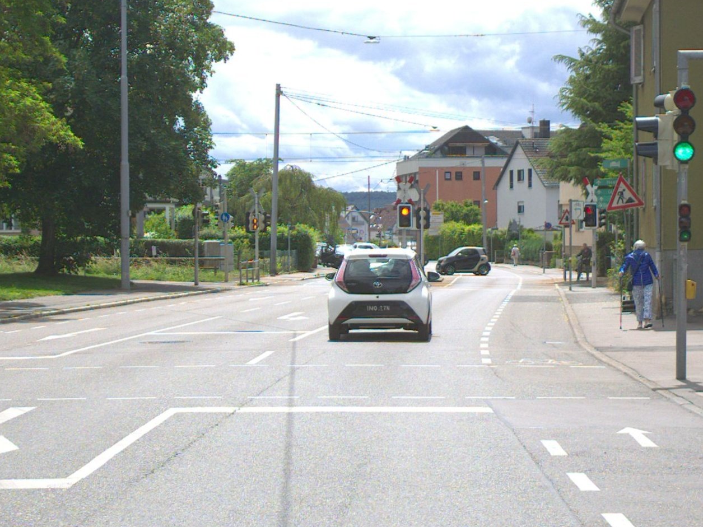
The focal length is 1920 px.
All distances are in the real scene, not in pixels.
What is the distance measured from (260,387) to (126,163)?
162 ft

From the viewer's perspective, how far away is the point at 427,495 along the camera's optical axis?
1210cm

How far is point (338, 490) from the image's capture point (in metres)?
12.4

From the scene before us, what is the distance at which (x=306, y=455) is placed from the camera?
14.6m

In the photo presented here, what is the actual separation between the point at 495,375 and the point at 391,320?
620cm

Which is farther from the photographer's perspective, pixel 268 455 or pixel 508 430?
pixel 508 430

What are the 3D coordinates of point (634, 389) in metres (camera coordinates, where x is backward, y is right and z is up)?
(-21.49, 3.16, -1.40)

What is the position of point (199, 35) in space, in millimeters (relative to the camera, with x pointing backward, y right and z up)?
(-68713, -5464, 8115)

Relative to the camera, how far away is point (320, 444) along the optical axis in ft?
49.8

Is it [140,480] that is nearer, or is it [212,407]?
[140,480]

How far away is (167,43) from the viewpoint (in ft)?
224

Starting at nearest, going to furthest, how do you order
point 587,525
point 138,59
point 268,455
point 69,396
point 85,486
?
point 587,525, point 85,486, point 268,455, point 69,396, point 138,59

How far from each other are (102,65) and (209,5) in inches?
333

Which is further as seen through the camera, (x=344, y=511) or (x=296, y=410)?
(x=296, y=410)

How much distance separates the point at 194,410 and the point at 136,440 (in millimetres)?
2902

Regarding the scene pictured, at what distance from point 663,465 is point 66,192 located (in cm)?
5532

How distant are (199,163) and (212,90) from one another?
122 inches

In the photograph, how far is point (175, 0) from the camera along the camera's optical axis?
7046 cm

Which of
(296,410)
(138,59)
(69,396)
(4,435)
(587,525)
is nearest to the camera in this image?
(587,525)

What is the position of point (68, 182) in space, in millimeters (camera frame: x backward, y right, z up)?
(-67878, -10019, 2867)

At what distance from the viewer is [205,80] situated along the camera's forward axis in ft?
225

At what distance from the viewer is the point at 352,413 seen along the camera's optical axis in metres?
18.1

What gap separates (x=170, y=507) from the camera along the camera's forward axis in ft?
38.5
